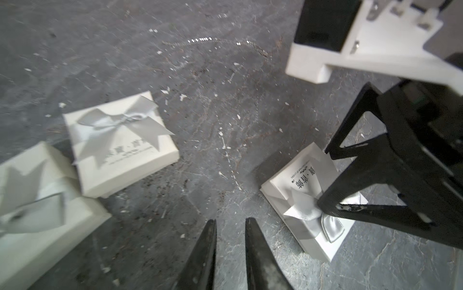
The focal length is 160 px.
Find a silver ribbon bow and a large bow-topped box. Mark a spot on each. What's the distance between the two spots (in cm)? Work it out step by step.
Silver ribbon bow: pixel (103, 123), depth ≈ 14.4 cm
Large bow-topped box: pixel (124, 147), depth ≈ 14.0 cm
Offset across the image ≈ 2.9 cm
Depth offset = 14.4 − 14.0 = 0.4 cm
Straight-line distance = √(offset across the image² + depth offset²) = √(2.9² + 0.4²) = 2.9 cm
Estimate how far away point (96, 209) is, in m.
0.126
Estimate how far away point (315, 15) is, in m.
0.093
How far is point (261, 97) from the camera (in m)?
0.251
